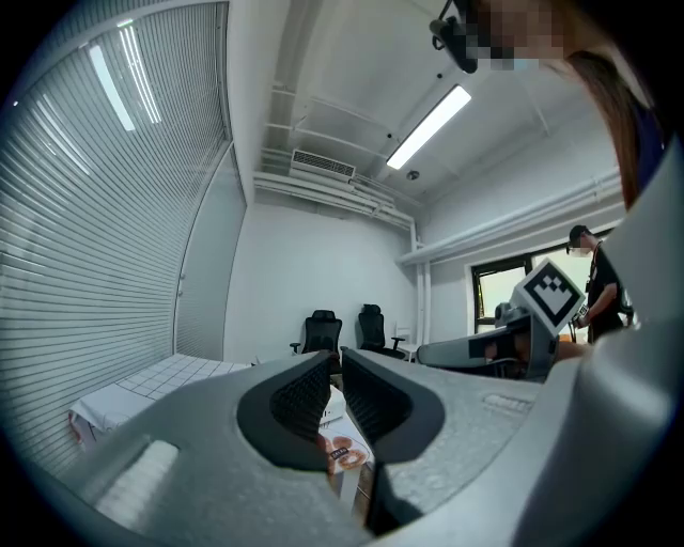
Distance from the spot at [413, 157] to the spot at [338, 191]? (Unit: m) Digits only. 1.31
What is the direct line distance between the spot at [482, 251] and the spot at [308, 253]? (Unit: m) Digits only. 2.69
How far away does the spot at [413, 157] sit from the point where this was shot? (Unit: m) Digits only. 2.09
